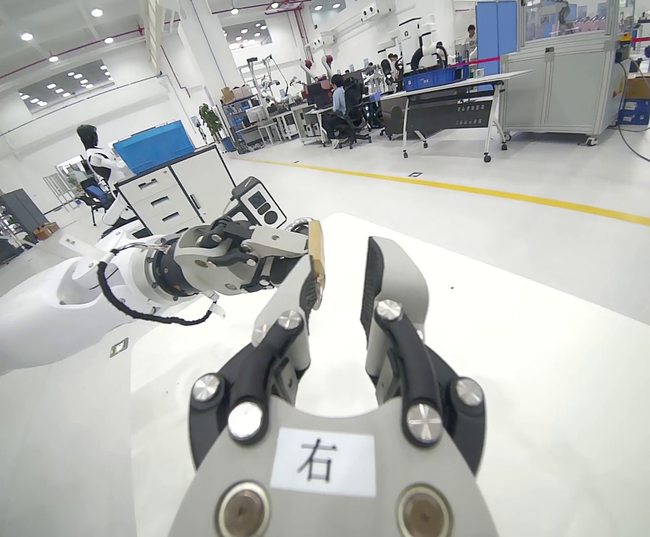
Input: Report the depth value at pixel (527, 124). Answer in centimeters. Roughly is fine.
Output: Approx. 247 centimeters.
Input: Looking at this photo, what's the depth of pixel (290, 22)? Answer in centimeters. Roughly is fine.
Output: Approx. 591 centimeters.
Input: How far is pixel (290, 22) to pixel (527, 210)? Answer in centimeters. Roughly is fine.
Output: Approx. 737 centimeters.
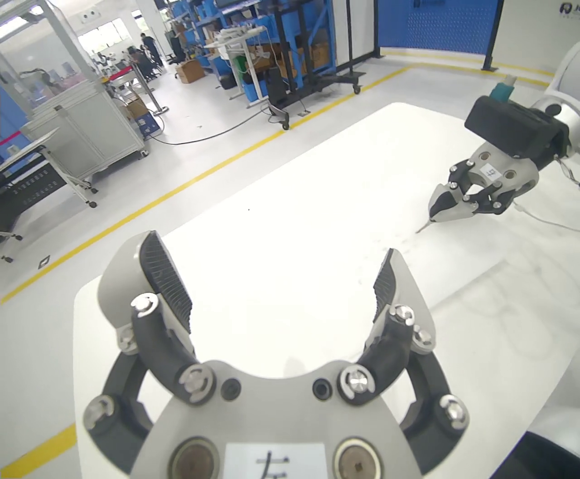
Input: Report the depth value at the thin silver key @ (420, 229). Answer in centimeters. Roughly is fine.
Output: Approx. 37 centimeters.
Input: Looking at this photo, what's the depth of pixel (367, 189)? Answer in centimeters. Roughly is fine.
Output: Approx. 45 centimeters.
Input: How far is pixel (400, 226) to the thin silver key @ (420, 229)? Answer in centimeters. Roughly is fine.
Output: Approx. 3 centimeters.
